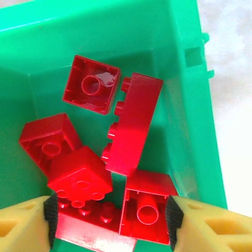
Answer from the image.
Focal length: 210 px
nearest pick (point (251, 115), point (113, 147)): point (113, 147)
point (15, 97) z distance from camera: 14.1 centimetres
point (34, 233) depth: 6.6 centimetres
